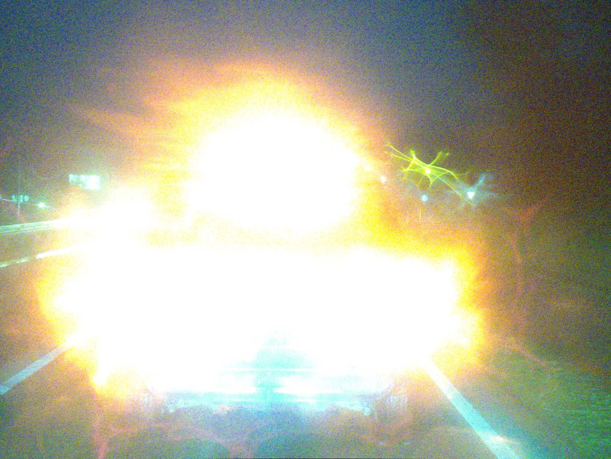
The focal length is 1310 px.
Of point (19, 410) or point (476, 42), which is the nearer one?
point (19, 410)

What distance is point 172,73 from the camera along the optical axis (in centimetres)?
729

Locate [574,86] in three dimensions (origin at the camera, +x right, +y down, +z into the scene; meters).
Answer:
(8.45, -4.47, 41.09)

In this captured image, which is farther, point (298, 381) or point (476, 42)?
point (476, 42)

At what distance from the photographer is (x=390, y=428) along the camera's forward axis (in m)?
7.30

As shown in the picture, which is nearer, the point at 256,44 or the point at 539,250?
the point at 256,44

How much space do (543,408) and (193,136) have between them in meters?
3.53

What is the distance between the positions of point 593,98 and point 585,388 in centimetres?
2926

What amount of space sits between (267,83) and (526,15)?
3741cm

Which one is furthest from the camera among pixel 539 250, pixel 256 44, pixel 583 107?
pixel 583 107

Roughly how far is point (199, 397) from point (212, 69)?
182cm

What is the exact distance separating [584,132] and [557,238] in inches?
221

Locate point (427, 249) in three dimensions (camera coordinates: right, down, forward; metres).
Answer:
(0.68, 0.11, 7.32)

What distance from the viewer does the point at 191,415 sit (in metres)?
7.74

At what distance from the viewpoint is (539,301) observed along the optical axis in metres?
18.8

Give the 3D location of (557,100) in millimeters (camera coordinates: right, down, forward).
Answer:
(8447, -4303, 43918)

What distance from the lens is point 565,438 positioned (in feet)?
26.6

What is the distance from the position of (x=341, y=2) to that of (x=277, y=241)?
1342 millimetres

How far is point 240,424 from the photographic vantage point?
23.5 feet

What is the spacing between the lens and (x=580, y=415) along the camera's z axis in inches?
342

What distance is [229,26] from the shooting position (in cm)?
716

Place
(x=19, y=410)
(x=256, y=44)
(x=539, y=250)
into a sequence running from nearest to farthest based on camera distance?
(x=256, y=44) → (x=19, y=410) → (x=539, y=250)

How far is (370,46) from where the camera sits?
7.21 metres
